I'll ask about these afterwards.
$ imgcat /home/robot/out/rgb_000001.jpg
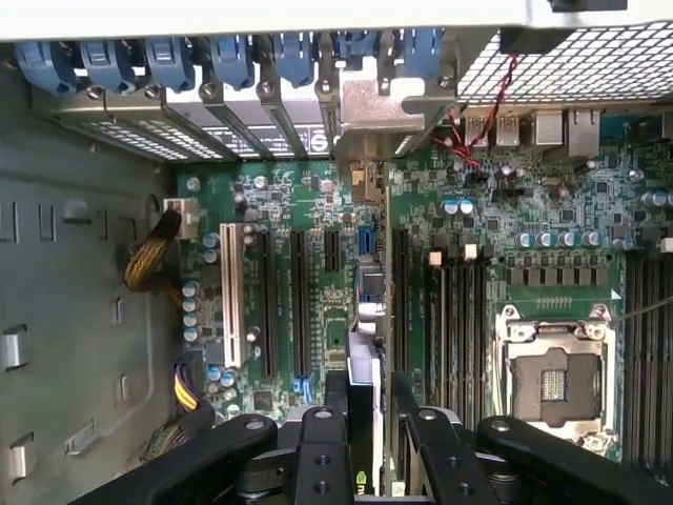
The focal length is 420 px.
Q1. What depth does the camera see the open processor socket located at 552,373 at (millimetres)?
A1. 255 mm

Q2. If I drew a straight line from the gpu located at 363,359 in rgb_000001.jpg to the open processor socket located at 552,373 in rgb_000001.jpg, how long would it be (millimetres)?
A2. 161 mm

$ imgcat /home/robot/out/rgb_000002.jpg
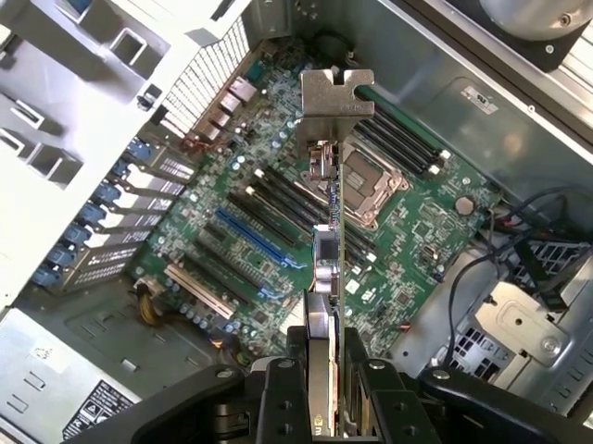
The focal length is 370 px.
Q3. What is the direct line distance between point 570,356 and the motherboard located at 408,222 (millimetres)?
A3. 187 mm

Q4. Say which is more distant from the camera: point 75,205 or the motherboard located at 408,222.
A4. the motherboard located at 408,222

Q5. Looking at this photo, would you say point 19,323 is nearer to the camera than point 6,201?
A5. yes

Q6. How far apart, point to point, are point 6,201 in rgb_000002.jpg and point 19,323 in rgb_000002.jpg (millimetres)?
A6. 231 mm

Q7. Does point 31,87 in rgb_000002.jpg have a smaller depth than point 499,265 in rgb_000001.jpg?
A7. no

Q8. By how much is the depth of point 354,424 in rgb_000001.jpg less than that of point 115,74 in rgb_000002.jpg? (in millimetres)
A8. 262 mm

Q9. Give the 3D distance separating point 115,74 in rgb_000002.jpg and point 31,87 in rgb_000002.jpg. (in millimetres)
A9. 94 mm

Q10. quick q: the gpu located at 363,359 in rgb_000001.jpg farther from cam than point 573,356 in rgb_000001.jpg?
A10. no

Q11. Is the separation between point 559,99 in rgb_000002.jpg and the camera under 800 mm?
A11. yes

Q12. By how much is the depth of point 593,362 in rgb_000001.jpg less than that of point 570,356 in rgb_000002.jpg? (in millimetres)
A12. 64 mm

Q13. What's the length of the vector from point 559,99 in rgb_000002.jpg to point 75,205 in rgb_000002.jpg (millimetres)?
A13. 507 mm

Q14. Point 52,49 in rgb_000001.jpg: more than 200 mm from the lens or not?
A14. no

